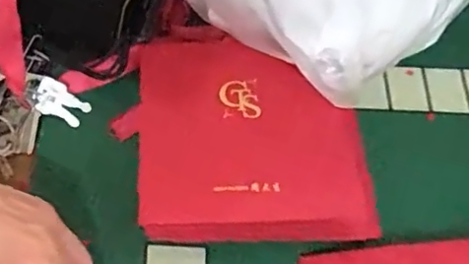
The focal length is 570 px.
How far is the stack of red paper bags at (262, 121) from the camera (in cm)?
41.0
